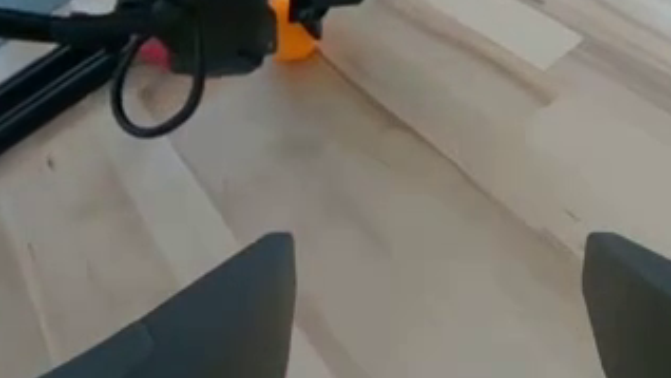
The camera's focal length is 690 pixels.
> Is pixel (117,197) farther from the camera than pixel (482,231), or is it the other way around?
Looks like pixel (117,197).
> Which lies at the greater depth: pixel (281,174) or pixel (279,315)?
Pixel (281,174), I'd say.
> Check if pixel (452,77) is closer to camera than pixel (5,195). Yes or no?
Yes.
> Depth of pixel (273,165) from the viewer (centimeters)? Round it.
Around 50 cm.
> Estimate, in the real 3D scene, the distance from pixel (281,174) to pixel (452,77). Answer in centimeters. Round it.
About 14 cm.
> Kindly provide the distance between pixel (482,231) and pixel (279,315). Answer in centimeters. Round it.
Roughly 33 cm.
